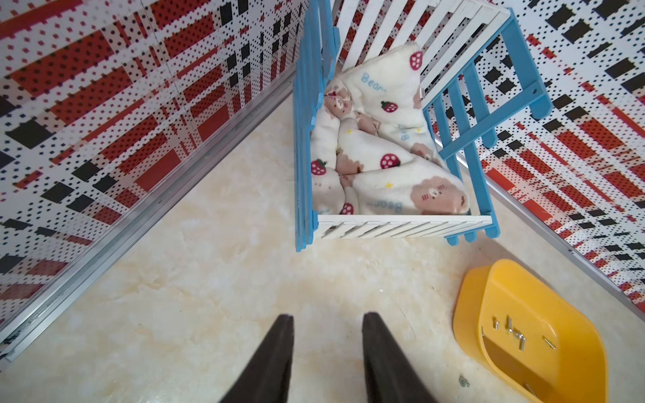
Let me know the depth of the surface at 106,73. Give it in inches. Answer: 8.2
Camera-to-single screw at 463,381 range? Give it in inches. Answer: 14.0
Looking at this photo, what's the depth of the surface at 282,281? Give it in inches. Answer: 13.0
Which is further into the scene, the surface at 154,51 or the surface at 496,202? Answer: surface at 496,202
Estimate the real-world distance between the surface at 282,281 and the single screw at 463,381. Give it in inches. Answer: 12.7
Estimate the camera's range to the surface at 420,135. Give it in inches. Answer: 17.2
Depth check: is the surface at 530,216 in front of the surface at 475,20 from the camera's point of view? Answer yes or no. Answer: no
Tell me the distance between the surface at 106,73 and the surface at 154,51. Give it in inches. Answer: 1.9
